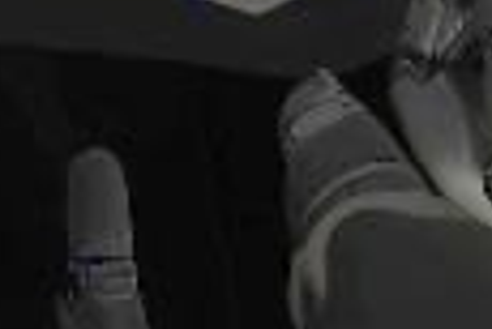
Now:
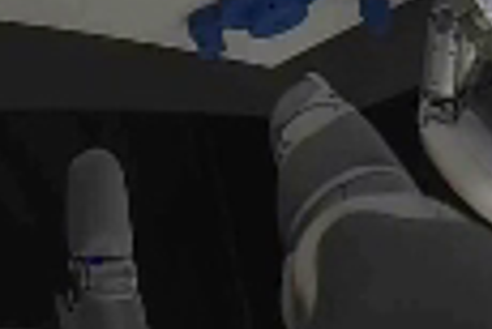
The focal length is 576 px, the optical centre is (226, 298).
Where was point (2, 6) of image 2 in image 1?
out of view
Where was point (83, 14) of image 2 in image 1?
out of view
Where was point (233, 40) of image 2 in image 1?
out of view
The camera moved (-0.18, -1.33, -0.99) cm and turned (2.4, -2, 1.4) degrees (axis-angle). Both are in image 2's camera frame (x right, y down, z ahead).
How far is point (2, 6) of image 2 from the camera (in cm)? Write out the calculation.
Match in image 1: out of view, so can't triangulate
Depth by eye ≈ 23.1 cm
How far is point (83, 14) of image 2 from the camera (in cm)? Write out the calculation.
Match in image 1: out of view, so can't triangulate
Depth by eye ≈ 26.7 cm
